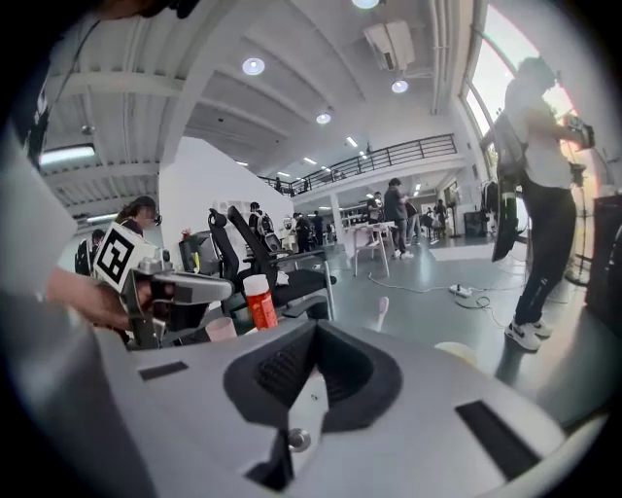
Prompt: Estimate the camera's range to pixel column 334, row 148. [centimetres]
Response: About 560.2 centimetres.

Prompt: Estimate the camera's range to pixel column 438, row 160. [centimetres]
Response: About 375.0 centimetres.

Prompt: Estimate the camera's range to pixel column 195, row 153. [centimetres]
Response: About 240.3 centimetres.

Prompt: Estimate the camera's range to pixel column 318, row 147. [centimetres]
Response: About 562.7 centimetres.

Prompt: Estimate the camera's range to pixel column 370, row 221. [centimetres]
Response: About 428.0 centimetres.

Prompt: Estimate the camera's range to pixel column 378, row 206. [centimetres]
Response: About 401.4 centimetres.

